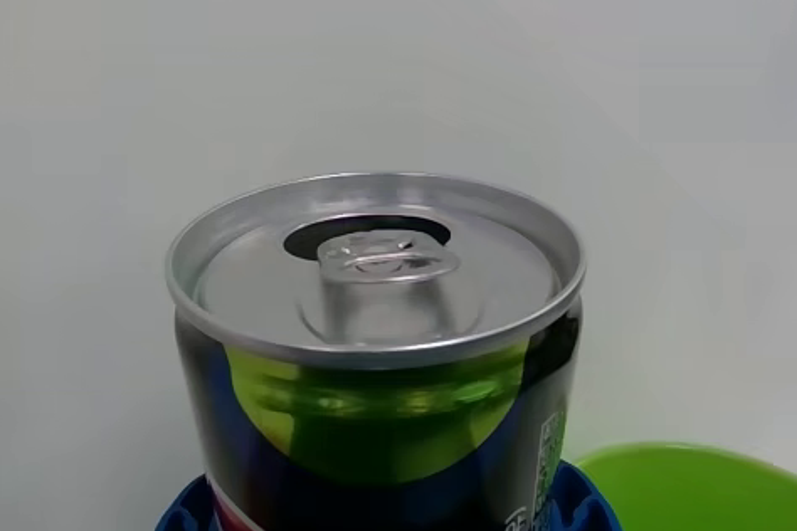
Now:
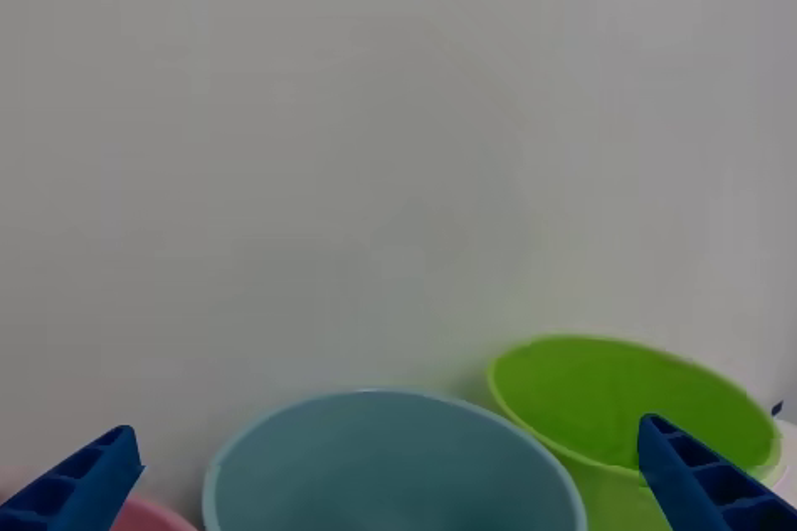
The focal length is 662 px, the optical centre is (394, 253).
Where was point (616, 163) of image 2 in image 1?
[676, 213]
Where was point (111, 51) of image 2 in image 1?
out of view
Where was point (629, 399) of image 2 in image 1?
[715, 517]
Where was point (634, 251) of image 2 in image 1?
[703, 310]
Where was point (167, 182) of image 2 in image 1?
[15, 398]
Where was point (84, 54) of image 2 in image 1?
out of view
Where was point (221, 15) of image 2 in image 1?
[60, 139]
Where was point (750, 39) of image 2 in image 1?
out of view
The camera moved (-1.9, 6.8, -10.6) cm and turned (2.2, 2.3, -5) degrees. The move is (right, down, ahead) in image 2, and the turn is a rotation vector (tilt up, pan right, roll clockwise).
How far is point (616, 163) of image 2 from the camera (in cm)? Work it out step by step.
Same point in image 1: (676, 213)
Lens distortion: small
Corrected for the turn = (676, 213) rotated by (-2.2, -2.3, 5) degrees = (646, 262)
Shift in y = 262 - 163 = 99 px
Pixels from centre = 262 - 253 = 9 px
Depth = (focal length * move down - pixels from centre * move ahead) / shift = (662 * 6.8 - 9 * (-10.6)) / 99 = (4501.6 - (-95.4)) / 99 = 4597 / 99 = 46.4 cm
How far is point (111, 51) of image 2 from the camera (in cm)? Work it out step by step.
Same point in image 1: out of view, so can't triangulate
Depth ≈ 25.5 cm
